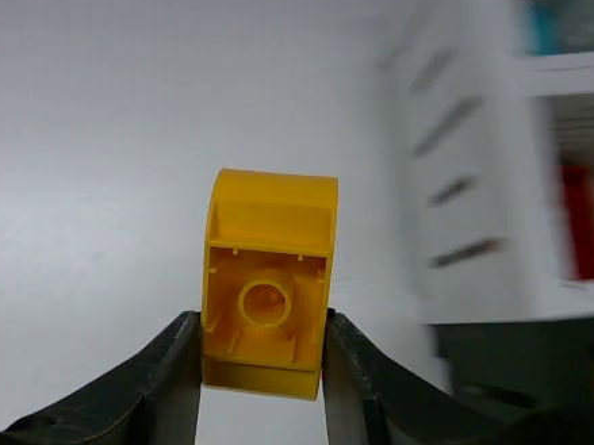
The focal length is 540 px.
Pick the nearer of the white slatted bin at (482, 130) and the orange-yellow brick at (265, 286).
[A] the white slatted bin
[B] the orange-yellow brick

B

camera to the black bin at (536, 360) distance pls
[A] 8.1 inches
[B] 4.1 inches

A

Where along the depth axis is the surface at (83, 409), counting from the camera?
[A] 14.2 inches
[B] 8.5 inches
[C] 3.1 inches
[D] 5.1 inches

C

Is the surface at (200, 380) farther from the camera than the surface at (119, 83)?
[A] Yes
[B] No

B

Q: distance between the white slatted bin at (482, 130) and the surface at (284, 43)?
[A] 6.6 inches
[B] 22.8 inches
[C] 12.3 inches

A

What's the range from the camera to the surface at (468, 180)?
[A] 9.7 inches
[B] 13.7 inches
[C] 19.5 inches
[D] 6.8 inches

A

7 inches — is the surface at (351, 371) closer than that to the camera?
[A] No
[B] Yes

B

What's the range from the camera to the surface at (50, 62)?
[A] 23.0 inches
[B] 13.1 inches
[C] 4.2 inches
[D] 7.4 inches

B

